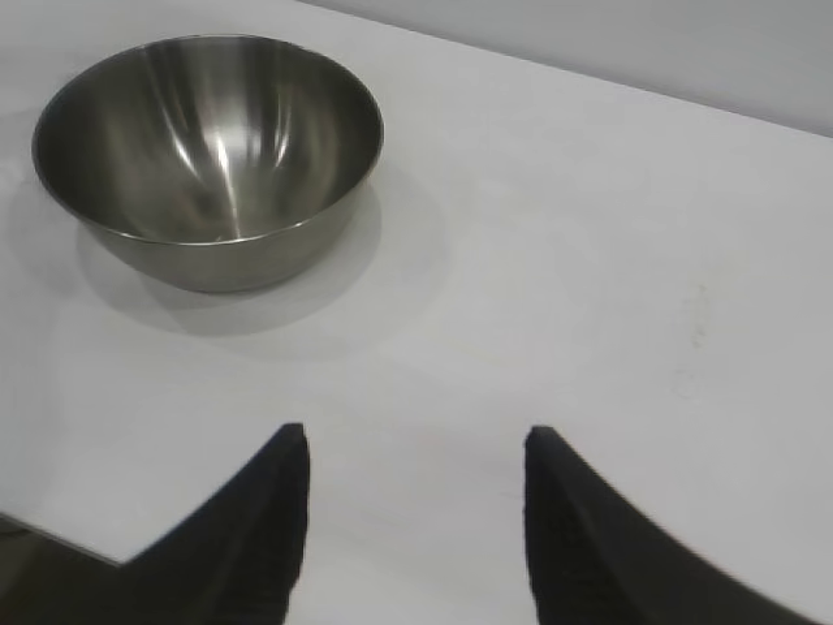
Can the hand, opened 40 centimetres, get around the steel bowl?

yes

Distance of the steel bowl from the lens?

roughly 53 centimetres

